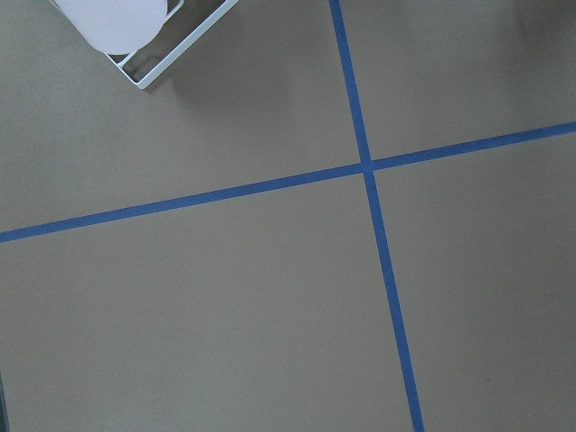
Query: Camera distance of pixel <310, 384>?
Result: 16 in
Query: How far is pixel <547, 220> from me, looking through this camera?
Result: 15 in
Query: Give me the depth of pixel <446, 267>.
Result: 16 in
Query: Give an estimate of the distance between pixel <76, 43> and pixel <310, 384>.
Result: 16 in
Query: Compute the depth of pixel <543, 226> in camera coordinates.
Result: 15 in
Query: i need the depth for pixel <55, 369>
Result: 16 in
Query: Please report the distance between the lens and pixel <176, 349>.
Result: 16 in
